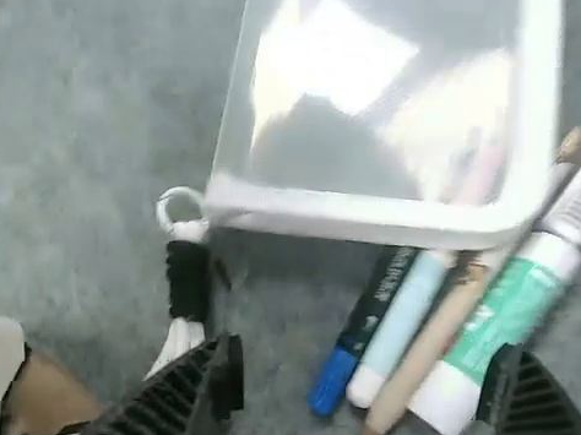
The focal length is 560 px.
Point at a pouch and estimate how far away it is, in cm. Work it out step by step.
Pixel: (385, 112)
Opposite edges: (225, 105), (557, 122)
Apparent size = √((557 - 225)² + (122 - 105)²) = 332 px
Real size ≈ 13.0 cm
Distance from the camera = focal length · real size / apparent size = 560 · 13.0 / 332 = 21.9 cm
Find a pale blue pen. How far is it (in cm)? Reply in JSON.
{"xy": [403, 326], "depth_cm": 20.4}
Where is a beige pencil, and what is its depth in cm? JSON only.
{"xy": [421, 363], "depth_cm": 20.0}
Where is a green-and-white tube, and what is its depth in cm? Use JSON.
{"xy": [532, 271], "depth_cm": 19.4}
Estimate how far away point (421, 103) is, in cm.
22.3
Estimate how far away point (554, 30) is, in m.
0.211
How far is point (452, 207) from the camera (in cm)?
20.5
